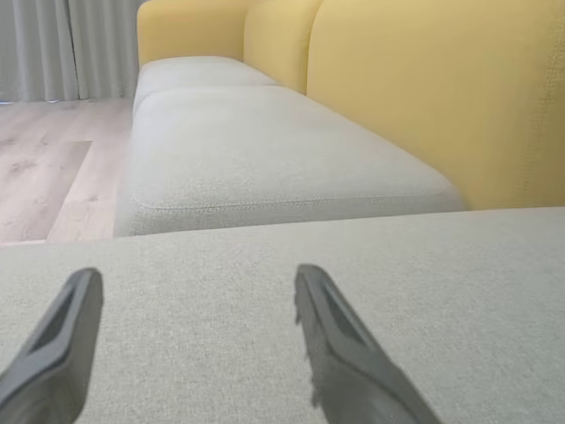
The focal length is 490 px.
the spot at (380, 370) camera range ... 8.0 centimeters
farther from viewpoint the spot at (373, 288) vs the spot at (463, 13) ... The spot at (463, 13)
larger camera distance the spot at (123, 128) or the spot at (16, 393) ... The spot at (123, 128)
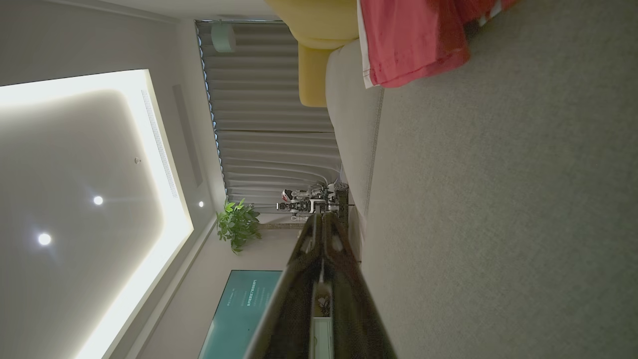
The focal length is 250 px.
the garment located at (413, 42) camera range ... 18.1 centimeters
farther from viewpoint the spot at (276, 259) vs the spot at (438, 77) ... The spot at (276, 259)
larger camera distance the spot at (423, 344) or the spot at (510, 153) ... The spot at (423, 344)
